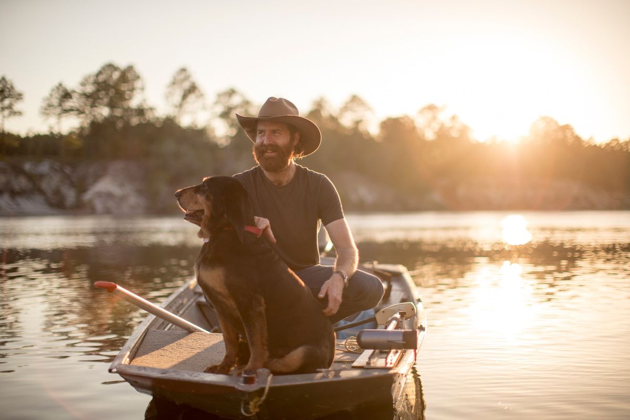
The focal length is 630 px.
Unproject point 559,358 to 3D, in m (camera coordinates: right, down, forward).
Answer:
(3.43, 2.09, 8.86)

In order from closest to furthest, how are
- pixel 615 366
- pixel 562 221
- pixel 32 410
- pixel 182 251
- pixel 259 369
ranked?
1. pixel 259 369
2. pixel 32 410
3. pixel 615 366
4. pixel 182 251
5. pixel 562 221

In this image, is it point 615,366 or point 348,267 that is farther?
point 615,366

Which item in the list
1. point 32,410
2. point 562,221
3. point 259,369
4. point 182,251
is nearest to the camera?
point 259,369

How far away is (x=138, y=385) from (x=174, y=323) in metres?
1.82

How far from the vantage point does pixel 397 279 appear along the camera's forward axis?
11.6m

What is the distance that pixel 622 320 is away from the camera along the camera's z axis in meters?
11.4

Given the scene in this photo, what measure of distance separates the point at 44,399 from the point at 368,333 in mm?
4148

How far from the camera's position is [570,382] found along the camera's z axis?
25.1 feet

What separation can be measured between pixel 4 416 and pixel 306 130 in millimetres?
4358

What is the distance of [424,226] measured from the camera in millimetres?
52094

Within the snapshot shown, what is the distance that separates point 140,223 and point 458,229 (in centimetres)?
2664

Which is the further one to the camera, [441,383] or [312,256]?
[441,383]

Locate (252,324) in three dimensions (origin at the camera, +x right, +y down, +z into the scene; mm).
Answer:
(-465, 846, 4684)

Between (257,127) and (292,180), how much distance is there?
1.96 feet

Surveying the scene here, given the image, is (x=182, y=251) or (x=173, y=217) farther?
(x=173, y=217)

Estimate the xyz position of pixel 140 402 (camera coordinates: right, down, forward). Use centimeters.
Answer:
(-195, 215, 707)

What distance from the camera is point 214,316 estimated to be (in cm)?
946

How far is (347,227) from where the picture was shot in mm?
6031

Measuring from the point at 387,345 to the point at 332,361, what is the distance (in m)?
0.48

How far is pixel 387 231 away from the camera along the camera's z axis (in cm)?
4338

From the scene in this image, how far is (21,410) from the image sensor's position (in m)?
6.85

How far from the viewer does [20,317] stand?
39.4ft
